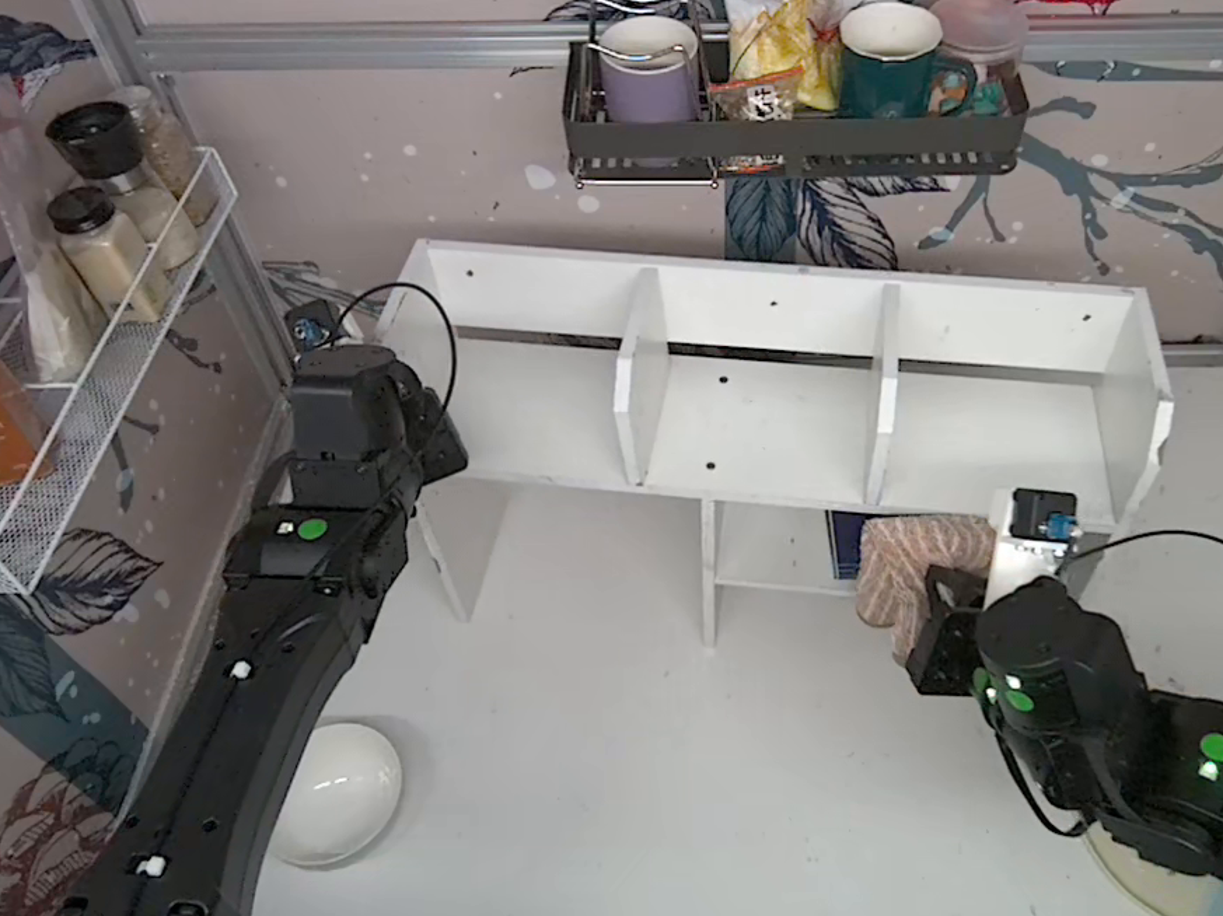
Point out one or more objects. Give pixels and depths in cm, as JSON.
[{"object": "white ceramic bowl", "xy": [348, 793], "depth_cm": 87.8}]
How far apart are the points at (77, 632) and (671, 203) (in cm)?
71.0
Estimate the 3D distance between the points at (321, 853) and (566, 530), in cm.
39.1
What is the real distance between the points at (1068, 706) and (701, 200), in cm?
76.2
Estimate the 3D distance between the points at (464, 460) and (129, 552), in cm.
44.8
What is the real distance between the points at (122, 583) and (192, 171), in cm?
38.6
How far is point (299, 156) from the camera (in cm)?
106.4
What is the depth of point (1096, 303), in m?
0.790
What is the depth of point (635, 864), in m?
0.852
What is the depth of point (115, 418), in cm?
75.9
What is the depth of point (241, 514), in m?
1.157
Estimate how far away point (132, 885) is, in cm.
41.5
